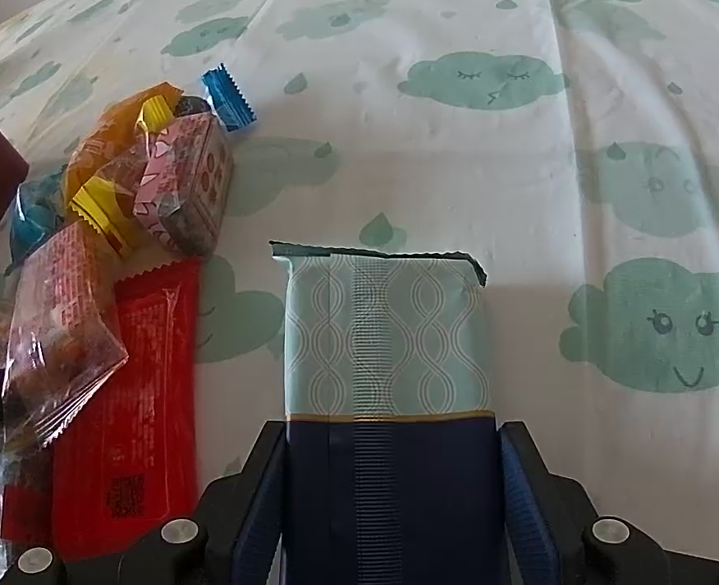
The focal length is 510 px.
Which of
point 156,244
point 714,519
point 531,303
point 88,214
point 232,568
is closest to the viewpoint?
point 232,568

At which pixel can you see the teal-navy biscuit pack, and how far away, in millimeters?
(391, 404), 111 millimeters

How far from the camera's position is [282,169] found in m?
0.195

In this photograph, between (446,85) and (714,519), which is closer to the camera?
(714,519)

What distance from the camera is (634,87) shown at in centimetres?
17.5

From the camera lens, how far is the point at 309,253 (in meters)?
0.131

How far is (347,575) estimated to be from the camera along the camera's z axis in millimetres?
91

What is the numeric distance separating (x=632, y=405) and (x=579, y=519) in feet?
0.175

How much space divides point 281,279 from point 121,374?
2.42 inches

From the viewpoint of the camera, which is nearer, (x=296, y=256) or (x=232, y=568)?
(x=232, y=568)

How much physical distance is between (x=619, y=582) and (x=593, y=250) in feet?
0.350

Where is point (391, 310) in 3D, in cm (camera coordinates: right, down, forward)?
(0.8, 0.4, 12.2)

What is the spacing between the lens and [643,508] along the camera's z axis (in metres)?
0.102

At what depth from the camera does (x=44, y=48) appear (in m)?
0.405

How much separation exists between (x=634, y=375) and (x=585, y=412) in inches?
0.69

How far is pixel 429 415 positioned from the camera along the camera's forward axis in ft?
0.358

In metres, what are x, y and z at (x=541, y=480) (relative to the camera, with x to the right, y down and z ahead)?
(0.035, 0.036, 0.089)

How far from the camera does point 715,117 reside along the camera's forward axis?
15.8 centimetres
